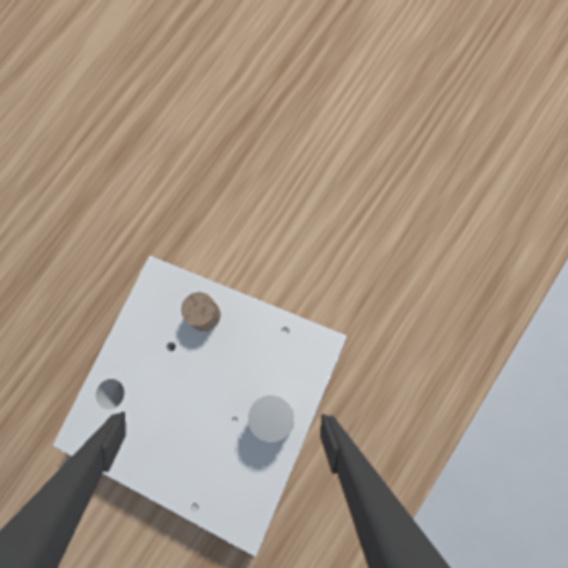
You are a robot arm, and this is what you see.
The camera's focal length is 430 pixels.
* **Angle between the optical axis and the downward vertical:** 18 deg
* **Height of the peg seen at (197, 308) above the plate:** 2.0 centimeters
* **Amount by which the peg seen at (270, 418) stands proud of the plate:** 2.7 centimeters
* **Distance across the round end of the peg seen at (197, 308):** 2.3 centimeters
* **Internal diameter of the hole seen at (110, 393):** 2.1 centimeters
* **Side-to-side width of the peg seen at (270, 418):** 2.6 centimeters
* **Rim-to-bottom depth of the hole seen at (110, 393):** 2.8 centimeters
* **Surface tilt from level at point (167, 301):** 0 deg
